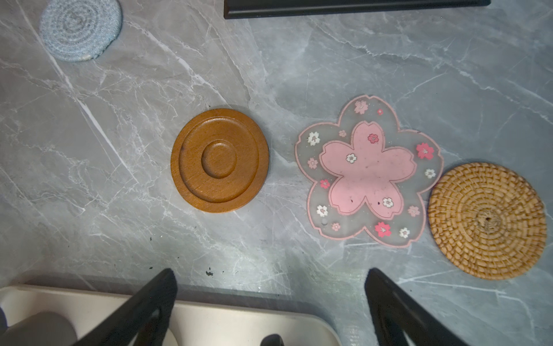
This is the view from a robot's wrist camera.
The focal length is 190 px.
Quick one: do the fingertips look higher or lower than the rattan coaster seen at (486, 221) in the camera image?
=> The fingertips are lower in the camera image.
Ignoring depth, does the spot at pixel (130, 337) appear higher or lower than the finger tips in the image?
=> In the image, the spot at pixel (130, 337) appears lower than the finger tips.
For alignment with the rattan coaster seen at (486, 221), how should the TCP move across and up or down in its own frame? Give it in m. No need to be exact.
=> Aligning the claw with the rattan coaster seen at (486, 221) in the gripper's frame takes 0.22 m right and 0.04 m down.
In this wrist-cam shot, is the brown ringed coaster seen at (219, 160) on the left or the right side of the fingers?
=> Left, I think.
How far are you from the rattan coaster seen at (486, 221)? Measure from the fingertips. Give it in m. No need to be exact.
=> The fingertips are 0.24 m from the rattan coaster seen at (486, 221).
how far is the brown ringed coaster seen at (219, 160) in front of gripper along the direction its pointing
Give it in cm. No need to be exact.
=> 14 cm forward.
